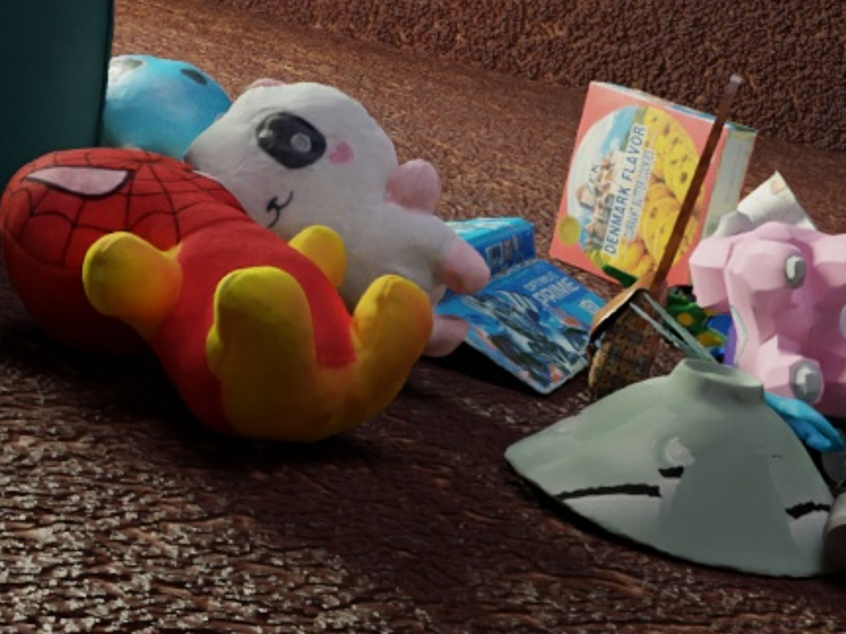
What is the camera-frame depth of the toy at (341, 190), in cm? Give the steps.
Edge pixels: (243, 91), (470, 294)
Actual span across the view: about 15.8 cm
Apparent span = sqrt((470 - 243)^2 + (294 - 91)^2) = 305 px
Focal length: about 1800 px
Distance from the camera = focal length * actual span / apparent span = 1800 * 15.8 / 305 = 93.2 cm
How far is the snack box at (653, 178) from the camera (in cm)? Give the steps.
Edge pixels: (675, 103), (618, 286)
Actual span across the view: about 14.6 cm
Apparent span = sqrt((675 - 618)^2 + (286 - 103)^2) = 192 px
Distance from the camera = focal length * actual span / apparent span = 1800 * 14.6 / 192 = 136.9 cm
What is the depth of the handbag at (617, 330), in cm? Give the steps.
Edge pixels: (728, 78), (631, 384)
Actual span across the view: about 18.1 cm
Apparent span = sqrt((728 - 631)^2 + (384 - 78)^2) = 321 px
Distance from the camera = focal length * actual span / apparent span = 1800 * 18.1 / 321 = 101.5 cm
